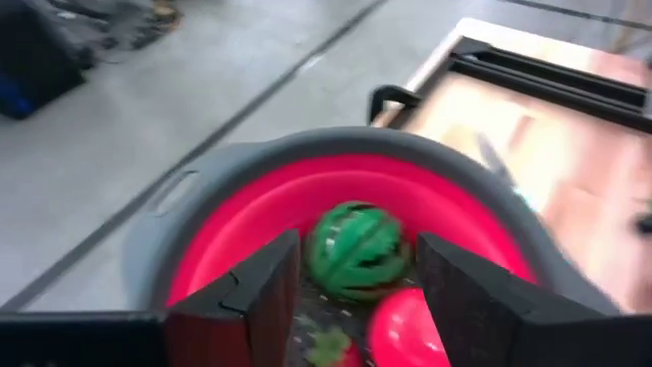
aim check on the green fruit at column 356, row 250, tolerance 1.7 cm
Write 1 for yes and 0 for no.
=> 0
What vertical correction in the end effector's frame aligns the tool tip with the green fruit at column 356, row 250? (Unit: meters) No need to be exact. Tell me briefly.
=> Shift 0.04 m down.
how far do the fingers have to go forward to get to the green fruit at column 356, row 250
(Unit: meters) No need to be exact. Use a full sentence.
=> The forward distance from the fingertips along the gripper's pointing direction to the green fruit at column 356, row 250 is 0.06 m.
